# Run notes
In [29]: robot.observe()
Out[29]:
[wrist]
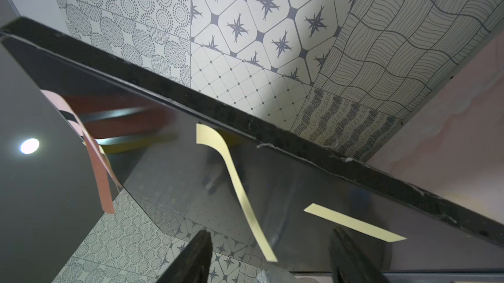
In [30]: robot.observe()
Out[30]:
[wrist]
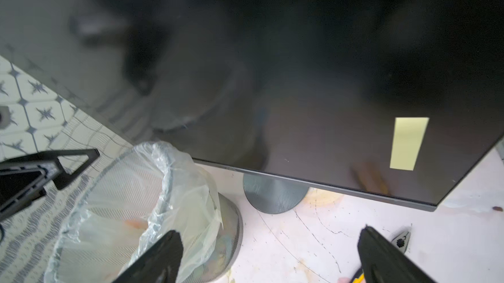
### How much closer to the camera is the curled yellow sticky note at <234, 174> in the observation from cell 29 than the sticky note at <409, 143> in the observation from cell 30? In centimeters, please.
2.7cm

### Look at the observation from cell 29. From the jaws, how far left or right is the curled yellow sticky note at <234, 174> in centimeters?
2.5cm to the left

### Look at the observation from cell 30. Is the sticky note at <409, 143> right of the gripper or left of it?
right

